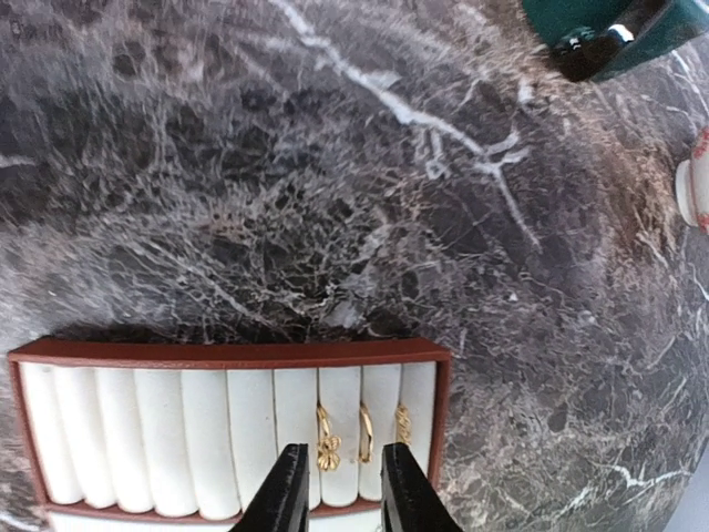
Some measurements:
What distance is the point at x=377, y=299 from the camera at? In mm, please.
144mm.
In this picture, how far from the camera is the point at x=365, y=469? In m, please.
0.121m.
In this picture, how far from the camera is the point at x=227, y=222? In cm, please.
13.0cm.
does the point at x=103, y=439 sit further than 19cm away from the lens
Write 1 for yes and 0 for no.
0
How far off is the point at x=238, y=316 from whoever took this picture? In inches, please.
5.2in.
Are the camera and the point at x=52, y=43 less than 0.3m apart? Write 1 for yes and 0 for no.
1
